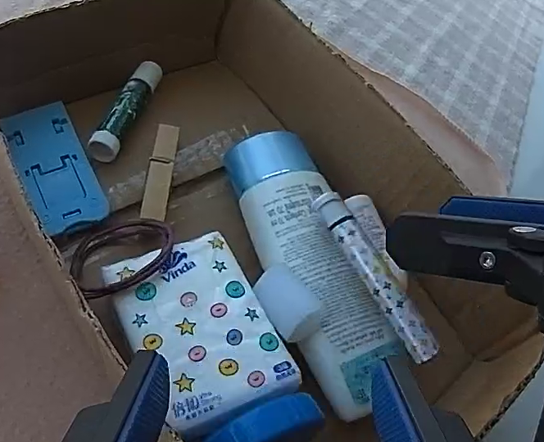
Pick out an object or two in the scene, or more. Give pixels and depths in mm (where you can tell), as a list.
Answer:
- Vinda tissue pack (207,319): 186 mm
- blue round lid (260,434): 159 mm
- cardboard box (441,155)

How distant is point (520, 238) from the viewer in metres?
0.125

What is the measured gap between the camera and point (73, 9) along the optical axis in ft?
0.728

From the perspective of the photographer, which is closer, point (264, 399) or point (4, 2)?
point (264, 399)

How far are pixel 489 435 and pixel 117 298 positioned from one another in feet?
0.666

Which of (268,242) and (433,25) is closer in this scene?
(268,242)

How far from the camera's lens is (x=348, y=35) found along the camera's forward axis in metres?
0.401

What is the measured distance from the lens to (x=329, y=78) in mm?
264

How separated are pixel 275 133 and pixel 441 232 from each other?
12.4cm

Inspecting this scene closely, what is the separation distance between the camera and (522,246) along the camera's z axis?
0.407 feet

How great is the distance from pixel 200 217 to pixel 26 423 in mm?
129

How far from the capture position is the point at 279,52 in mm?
282

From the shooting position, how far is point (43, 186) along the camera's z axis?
220 mm

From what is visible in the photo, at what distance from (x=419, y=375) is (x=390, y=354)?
0.045 metres

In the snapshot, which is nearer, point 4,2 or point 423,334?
point 423,334

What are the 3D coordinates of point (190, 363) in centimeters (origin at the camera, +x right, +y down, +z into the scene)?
(-2.9, 5.1, 17.4)

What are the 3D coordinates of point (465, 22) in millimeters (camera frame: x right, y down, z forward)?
(217, -223, 507)

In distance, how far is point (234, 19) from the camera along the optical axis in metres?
0.294
